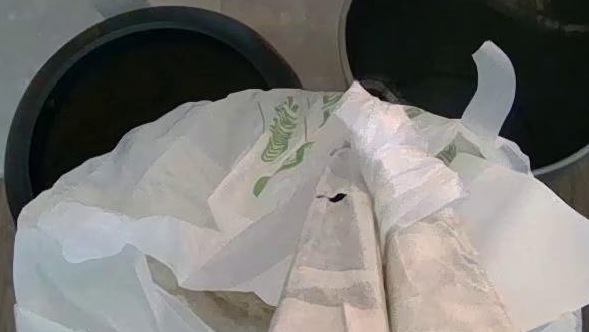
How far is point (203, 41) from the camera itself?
0.466 m

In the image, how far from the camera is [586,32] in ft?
1.568

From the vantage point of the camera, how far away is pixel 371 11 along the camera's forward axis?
0.490m

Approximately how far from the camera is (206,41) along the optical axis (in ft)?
1.527

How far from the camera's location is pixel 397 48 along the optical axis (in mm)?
526

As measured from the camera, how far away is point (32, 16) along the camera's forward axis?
83.9 centimetres

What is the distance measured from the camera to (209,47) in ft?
1.534

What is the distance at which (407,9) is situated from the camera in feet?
1.703

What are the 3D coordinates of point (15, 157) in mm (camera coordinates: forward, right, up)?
(439, -186, 5)

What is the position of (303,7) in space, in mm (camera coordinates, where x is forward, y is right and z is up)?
(805, 11, 192)

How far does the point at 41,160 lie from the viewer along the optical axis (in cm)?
45.4
